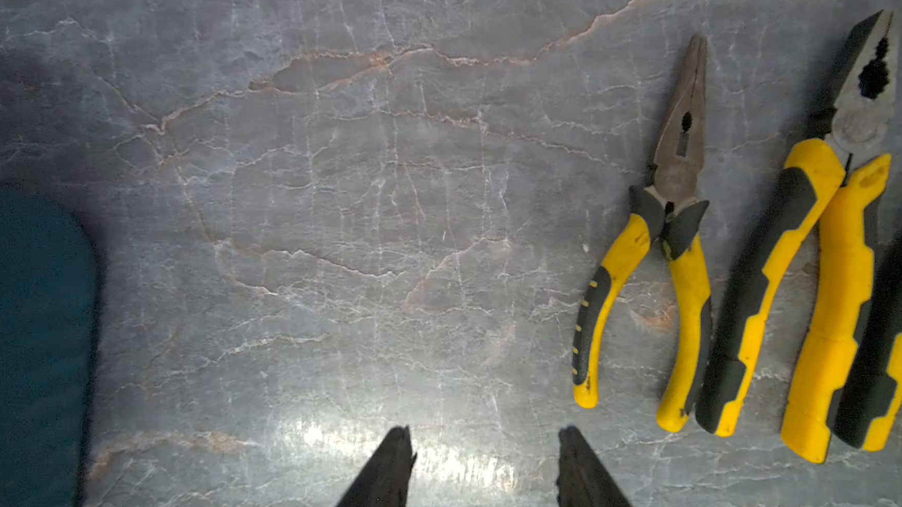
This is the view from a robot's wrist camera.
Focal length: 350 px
wrist cam says up or down from the tool axis for the pliers at (x=668, y=210)? up
Along the gripper's axis, how far is the pliers at (x=668, y=210) ahead of the jaws (cm)? Round it. Write numbers in words. nine centimetres
quick check: the pliers at (x=668, y=210) left or right of the tool tip right
